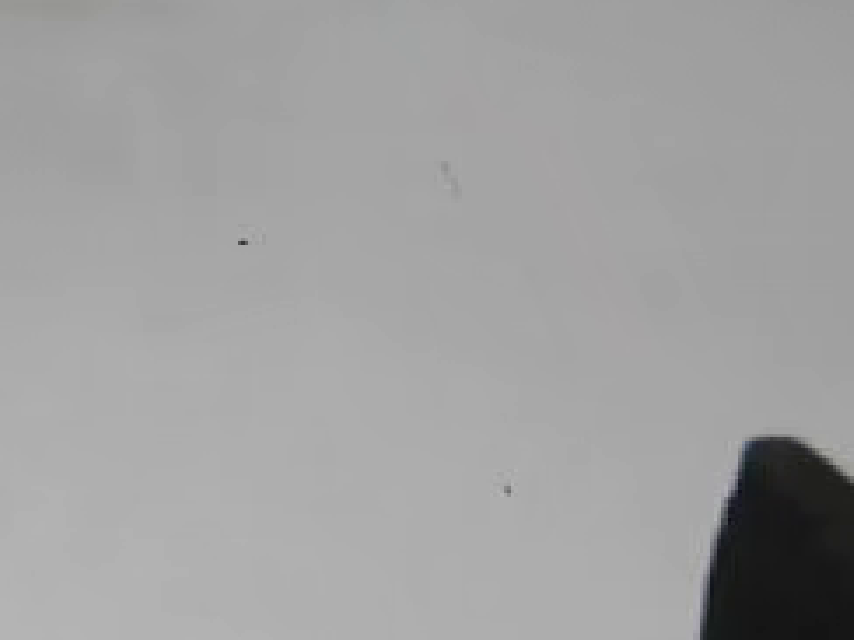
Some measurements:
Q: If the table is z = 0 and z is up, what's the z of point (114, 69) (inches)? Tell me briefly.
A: Its height is 0.0 in.
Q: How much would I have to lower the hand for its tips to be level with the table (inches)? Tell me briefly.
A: The tips are 8.4 in up.
